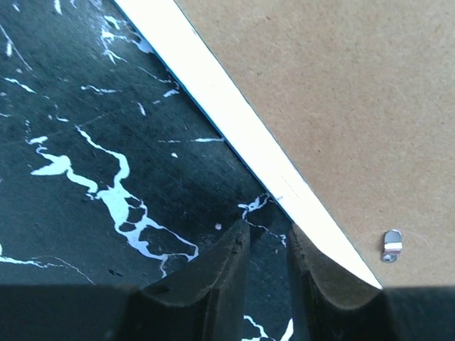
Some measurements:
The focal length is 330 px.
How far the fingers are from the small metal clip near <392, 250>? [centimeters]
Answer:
Approx. 8.4 cm.
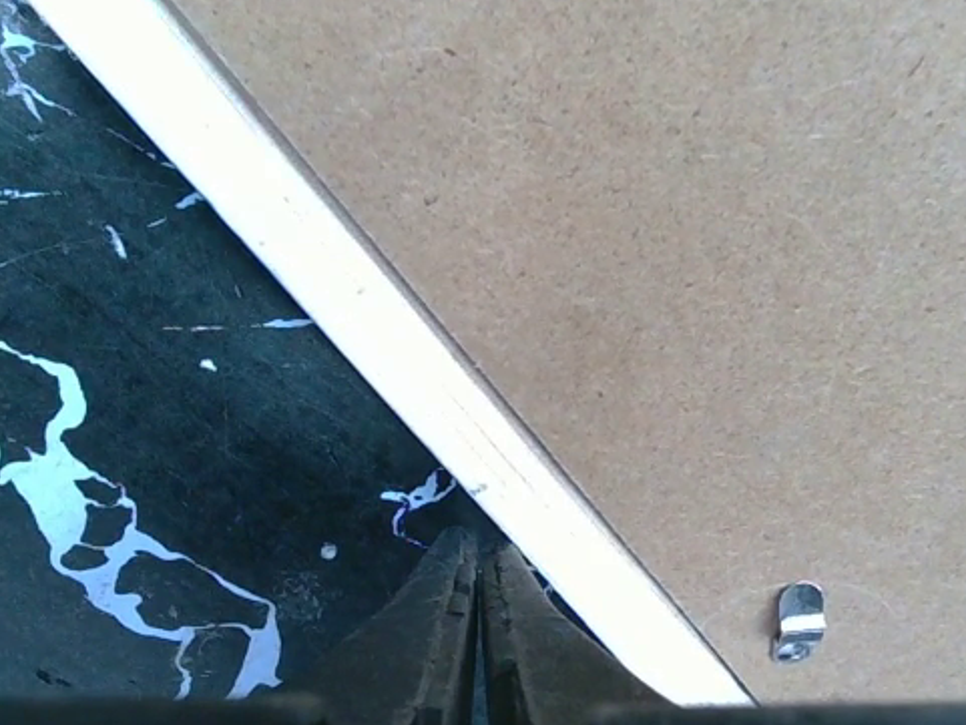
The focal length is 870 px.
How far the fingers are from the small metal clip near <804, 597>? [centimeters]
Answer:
Approx. 9.1 cm.
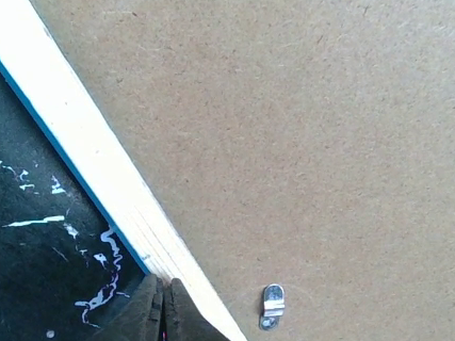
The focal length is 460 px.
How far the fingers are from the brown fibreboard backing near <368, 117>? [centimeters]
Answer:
Approx. 9.6 cm.
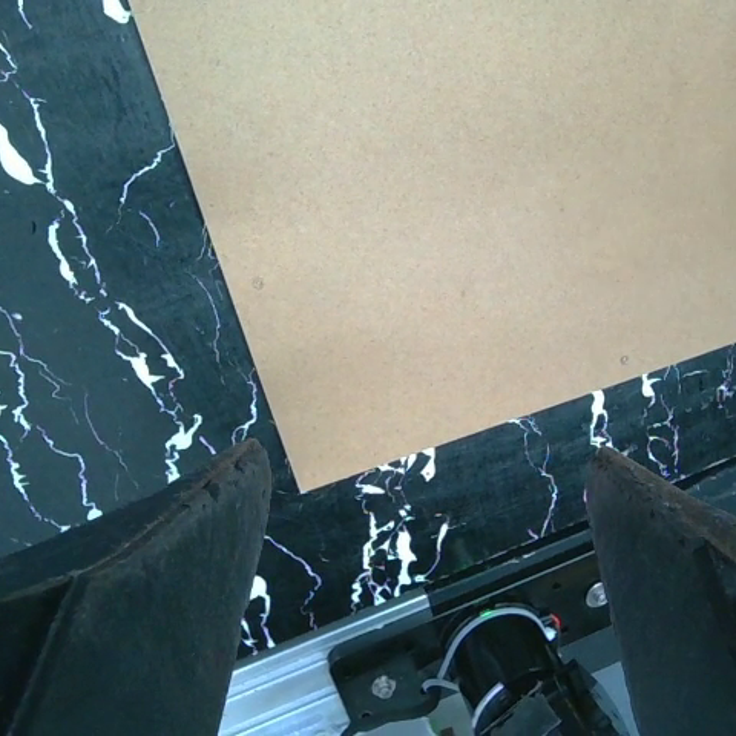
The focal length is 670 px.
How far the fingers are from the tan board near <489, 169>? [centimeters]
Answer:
Approx. 20.2 cm.
